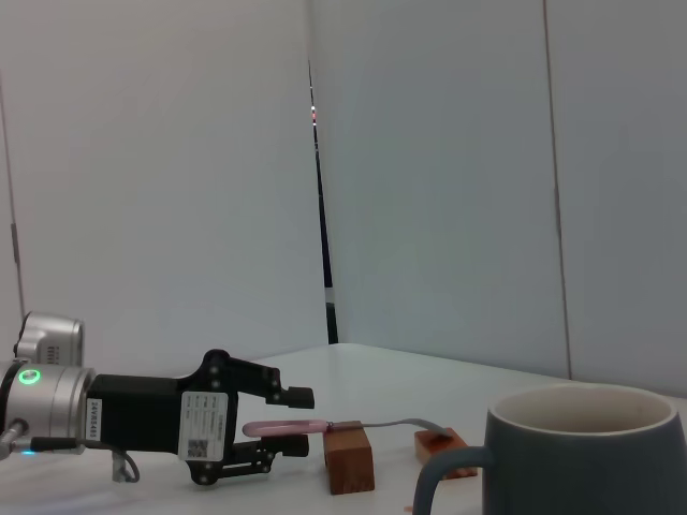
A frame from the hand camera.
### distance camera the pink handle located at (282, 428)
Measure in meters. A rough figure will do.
~0.48 m.

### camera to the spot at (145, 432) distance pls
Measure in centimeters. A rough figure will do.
~43 cm.

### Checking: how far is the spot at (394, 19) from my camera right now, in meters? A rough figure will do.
~0.82 m.

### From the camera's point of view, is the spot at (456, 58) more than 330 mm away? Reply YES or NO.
YES.

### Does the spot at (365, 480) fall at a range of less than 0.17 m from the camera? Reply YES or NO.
NO.

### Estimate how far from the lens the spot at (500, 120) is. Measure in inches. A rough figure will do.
~28 in.

